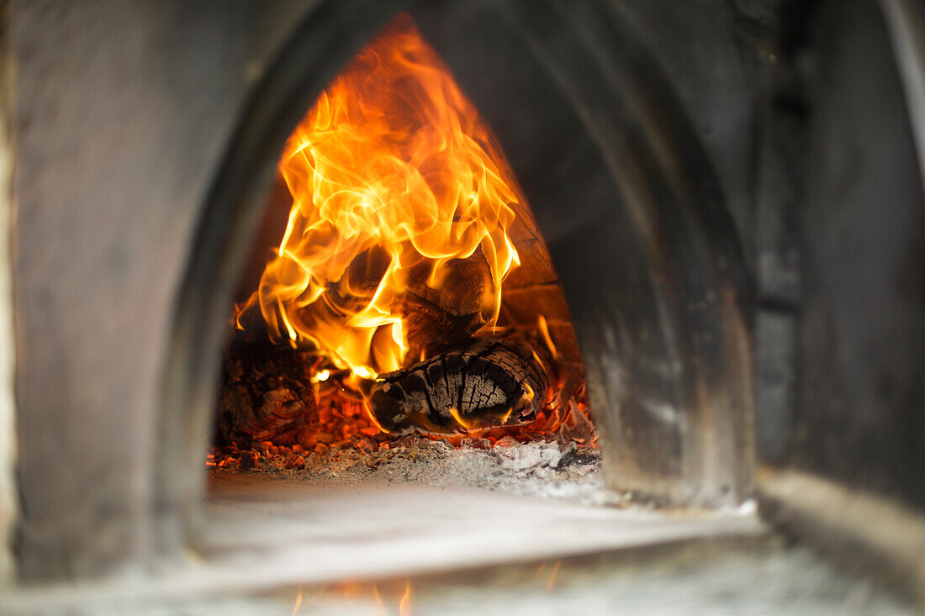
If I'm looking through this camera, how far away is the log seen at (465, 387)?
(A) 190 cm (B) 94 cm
B

